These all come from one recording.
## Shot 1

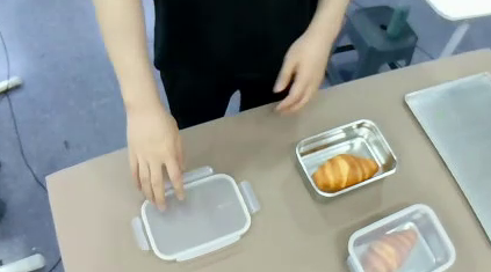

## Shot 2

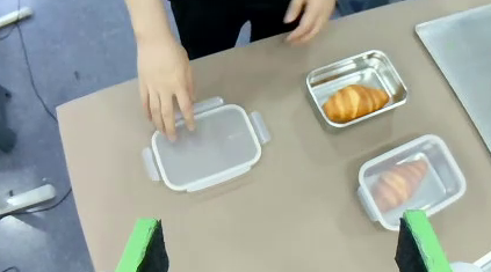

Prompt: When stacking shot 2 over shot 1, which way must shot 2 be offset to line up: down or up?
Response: down

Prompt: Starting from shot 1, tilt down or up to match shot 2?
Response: down

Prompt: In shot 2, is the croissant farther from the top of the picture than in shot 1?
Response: no

